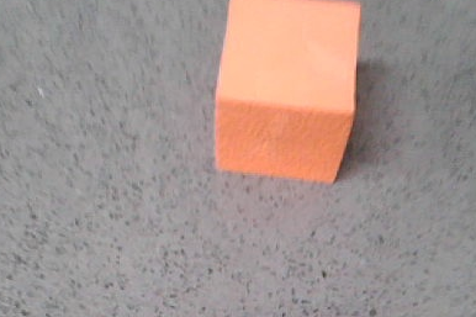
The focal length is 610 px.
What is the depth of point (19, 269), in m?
0.280
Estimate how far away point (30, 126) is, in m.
0.316
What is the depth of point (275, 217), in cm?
29.3
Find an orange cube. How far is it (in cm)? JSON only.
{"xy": [285, 95], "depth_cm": 25.1}
